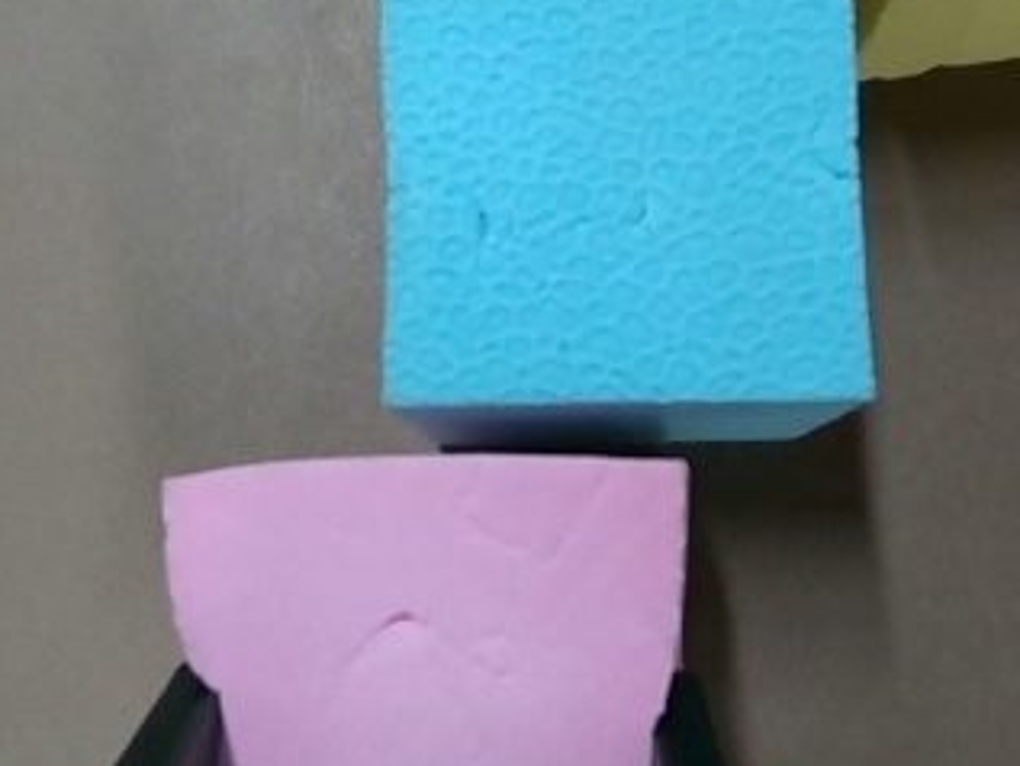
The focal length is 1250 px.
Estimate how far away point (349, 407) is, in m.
0.211
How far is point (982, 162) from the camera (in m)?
0.211
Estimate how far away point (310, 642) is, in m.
0.146
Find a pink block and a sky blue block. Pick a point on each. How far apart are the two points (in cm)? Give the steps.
Pink block: pixel (426, 728), depth ≈ 14.2 cm
Sky blue block: pixel (622, 181), depth ≈ 15.0 cm
Offset in the image plane ≈ 6.7 cm
Depth offset = 15.0 − 14.2 = 0.8 cm
Straight-line distance = √(offset in the image plane² + depth offset²) = √(6.7² + 0.8²) = 6.7 cm
